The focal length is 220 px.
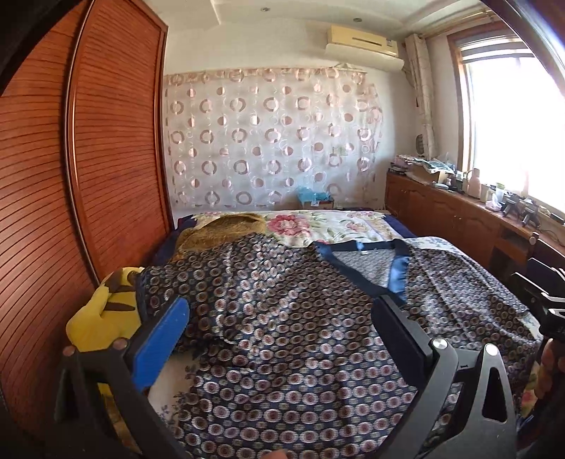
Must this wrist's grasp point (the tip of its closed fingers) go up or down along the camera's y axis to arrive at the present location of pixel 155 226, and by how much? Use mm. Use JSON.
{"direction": "up", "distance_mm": 74}

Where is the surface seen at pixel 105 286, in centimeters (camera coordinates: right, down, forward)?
(-45.1, 13.7, 40.4)

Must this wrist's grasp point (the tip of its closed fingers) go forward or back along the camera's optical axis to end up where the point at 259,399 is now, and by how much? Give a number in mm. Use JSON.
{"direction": "forward", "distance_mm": 49}

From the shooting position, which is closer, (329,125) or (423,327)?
(423,327)

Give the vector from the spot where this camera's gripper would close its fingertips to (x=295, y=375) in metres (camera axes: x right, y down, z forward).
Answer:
(0.017, 0.127, 0.077)

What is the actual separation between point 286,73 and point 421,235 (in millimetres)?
1996

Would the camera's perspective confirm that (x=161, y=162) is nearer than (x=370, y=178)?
Yes

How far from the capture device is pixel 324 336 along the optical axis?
264 mm

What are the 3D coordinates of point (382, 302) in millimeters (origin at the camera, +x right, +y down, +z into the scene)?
(53, 36, 100)

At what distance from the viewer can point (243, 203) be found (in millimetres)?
2209

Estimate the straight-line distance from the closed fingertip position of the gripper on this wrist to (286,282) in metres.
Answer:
0.25

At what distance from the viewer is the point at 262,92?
176.7cm

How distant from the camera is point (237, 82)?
1697mm

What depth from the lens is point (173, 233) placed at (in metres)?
1.12

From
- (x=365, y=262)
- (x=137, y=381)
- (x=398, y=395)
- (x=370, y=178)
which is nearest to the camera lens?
(x=137, y=381)

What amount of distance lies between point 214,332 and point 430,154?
2.39m

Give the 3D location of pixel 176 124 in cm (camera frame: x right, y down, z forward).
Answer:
(-106.3, -110.1, 179.9)

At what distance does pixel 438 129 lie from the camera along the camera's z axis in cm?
159.9

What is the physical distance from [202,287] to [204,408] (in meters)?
0.16

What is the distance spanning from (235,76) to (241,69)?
0.09 metres

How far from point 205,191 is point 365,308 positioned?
2.11 meters

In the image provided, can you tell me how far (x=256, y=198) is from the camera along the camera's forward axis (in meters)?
2.20

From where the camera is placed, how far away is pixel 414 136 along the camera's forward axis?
202.2 cm

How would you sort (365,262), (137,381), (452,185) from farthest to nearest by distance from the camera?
1. (452,185)
2. (365,262)
3. (137,381)

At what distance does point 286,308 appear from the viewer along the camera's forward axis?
1.066 ft

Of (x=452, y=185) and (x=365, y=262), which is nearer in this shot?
(x=365, y=262)

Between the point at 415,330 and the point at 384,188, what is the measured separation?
2501 millimetres
